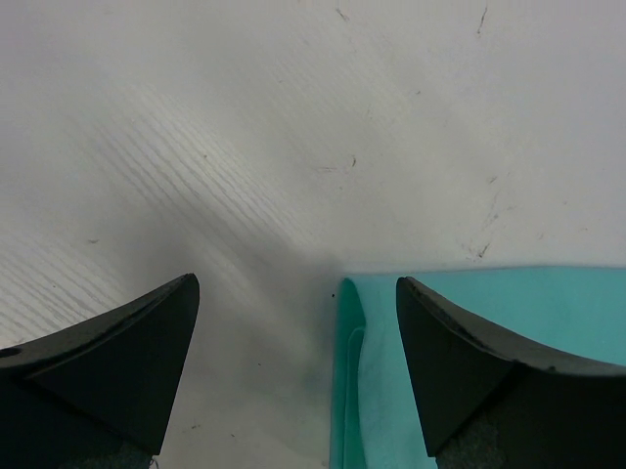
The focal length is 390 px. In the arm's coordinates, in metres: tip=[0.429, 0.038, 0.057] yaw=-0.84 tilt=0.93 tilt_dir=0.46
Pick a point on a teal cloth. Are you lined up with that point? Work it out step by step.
Teal cloth: pixel (570, 308)
Where the gripper would land, going straight down: (274, 274)
Gap right in the image ≈ 0.198 m
Gap up in the image ≈ -0.027 m
Image right, in the arm's axes = (cos(yaw), sin(yaw)) = (cos(-0.84), sin(-0.84)) = (0.667, -0.745)
Image up, in the arm's axes = (-sin(yaw), cos(yaw)) = (0.745, 0.667)
Move = gap right × image right + gap up × image up = 0.198 × (0.667, -0.745) + (-0.027) × (0.745, 0.667) = (0.112, -0.166) m
Goal = tip + move = (0.429, 0.038) + (0.112, -0.166) = (0.541, -0.128) m
Length of the move = √(0.112² + (-0.166)²) = 0.200 m
Lined up (within 0.02 m)? 0.200 ≥ 0.02, so no
